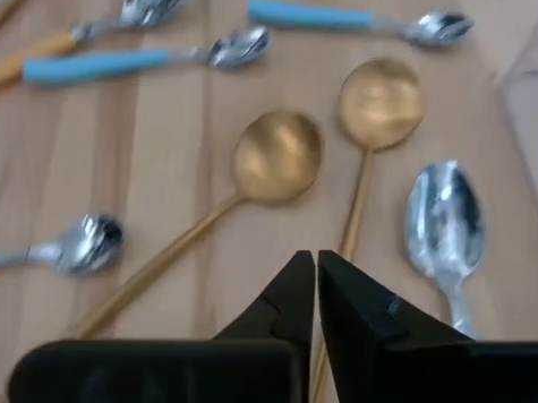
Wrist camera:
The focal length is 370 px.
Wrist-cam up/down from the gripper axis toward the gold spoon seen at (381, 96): up
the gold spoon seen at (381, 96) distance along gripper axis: 0.130 meters
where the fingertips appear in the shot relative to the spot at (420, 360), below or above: above
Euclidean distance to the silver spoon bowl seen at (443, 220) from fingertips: 0.102 meters
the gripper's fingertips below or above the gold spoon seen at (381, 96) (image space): below
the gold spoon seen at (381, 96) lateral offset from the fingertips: right 0.049 meters
